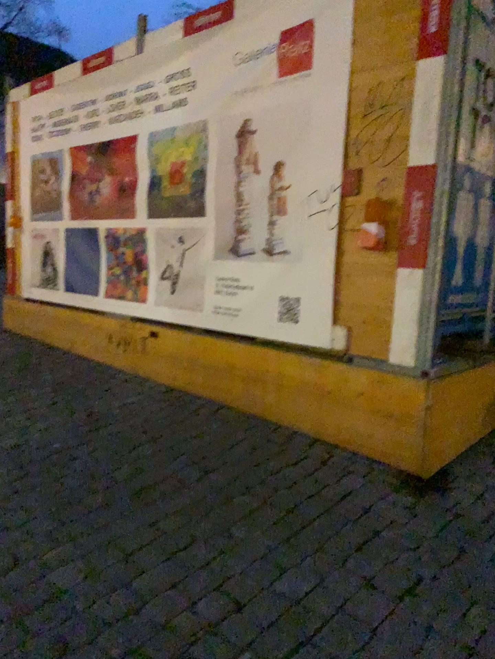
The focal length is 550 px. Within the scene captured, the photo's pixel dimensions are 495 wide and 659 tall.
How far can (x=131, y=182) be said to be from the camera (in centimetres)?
436

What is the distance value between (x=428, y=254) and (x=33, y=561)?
2.18 m

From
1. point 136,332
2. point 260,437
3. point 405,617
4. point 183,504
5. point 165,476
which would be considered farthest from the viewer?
point 136,332

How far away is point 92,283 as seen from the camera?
490 centimetres

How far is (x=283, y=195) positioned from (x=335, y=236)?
1.48 feet

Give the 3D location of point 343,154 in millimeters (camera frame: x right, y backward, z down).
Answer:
(529, -3002, -922)

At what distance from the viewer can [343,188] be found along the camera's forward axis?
302 cm

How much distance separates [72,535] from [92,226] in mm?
3207

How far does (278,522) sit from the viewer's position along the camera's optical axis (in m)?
2.33

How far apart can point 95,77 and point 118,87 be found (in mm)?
400

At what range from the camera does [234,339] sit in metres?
3.67

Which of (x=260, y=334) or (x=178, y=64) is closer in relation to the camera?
(x=260, y=334)

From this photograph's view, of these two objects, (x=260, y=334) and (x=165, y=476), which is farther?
(x=260, y=334)

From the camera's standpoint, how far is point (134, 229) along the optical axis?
4.38m

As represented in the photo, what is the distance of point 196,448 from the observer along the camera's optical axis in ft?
9.95

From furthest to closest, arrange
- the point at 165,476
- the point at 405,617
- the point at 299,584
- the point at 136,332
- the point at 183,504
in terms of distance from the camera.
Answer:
the point at 136,332 > the point at 165,476 > the point at 183,504 > the point at 299,584 > the point at 405,617

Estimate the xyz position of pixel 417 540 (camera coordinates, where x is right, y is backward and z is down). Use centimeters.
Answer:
(70, -223, 89)

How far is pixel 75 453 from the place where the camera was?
2922 millimetres

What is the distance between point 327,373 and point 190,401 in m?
1.11

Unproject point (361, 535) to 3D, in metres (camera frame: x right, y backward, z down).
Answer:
(0.47, -2.25, 0.88)

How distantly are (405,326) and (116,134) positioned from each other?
297 cm

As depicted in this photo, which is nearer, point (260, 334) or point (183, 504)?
point (183, 504)

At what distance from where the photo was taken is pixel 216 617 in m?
1.77
